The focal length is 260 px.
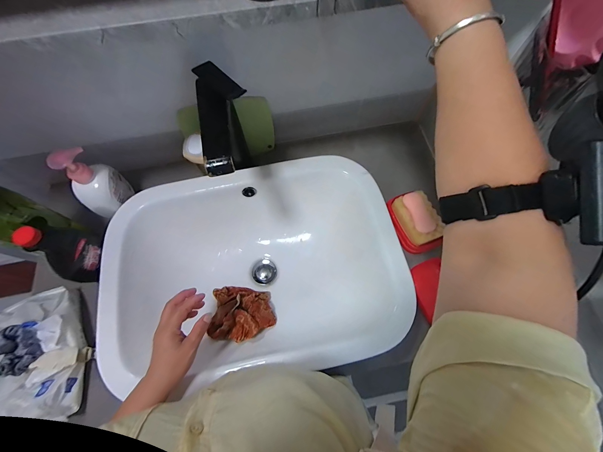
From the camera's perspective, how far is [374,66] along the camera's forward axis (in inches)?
21.07

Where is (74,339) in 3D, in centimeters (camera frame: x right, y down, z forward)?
(-41.0, 20.5, 46.7)

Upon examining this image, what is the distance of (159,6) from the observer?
0.273 metres

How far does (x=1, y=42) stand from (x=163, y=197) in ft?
1.029

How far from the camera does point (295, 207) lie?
0.623 metres

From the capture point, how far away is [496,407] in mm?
145

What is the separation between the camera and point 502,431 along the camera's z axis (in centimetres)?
13.8

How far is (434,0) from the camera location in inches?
8.44

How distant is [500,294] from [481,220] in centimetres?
5.8

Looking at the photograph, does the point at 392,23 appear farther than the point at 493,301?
Yes

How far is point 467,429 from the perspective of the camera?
146mm

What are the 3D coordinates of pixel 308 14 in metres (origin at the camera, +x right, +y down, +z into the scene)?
(0.008, -0.232, 0.284)

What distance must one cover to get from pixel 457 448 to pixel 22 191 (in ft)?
3.001

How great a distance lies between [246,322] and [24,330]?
372 millimetres

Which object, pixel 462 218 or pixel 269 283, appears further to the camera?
pixel 269 283

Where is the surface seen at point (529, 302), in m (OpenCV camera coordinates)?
(0.163, 0.055, 0.185)

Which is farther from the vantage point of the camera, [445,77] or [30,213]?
[30,213]

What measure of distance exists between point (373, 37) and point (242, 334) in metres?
0.617

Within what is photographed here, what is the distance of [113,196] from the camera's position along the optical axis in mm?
526

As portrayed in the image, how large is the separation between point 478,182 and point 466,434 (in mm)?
172

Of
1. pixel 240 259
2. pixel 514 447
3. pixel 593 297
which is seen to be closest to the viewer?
pixel 514 447

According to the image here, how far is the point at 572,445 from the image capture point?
0.131 m

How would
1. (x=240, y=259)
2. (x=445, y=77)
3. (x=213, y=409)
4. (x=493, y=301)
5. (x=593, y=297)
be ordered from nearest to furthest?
(x=493, y=301) < (x=445, y=77) < (x=213, y=409) < (x=593, y=297) < (x=240, y=259)
